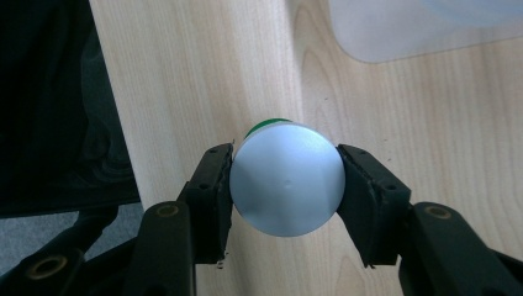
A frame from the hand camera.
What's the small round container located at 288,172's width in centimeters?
4 cm.

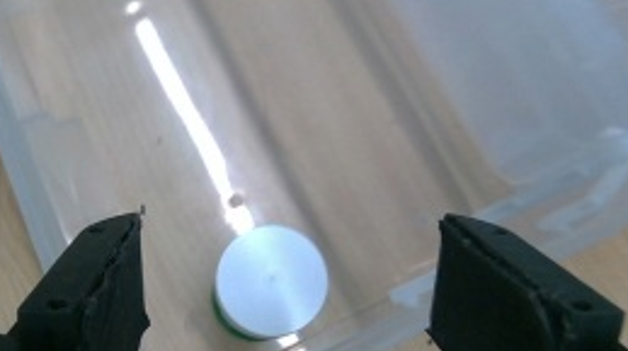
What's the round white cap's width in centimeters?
4 cm.

